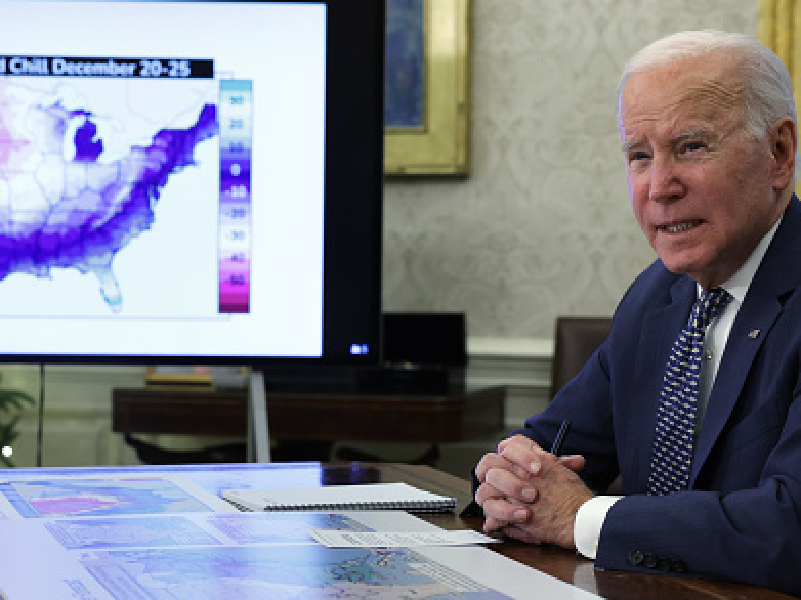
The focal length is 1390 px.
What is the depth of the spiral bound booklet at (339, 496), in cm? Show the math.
Endpoints: (222, 496), (454, 498)
True size ≈ 29.4 cm
Apparent size = √((454 - 222)² + (498 - 496)²) = 232 px
Distance from the camera = focal length · true size / apparent size = 1390 · 29.4 / 232 = 176.1 cm
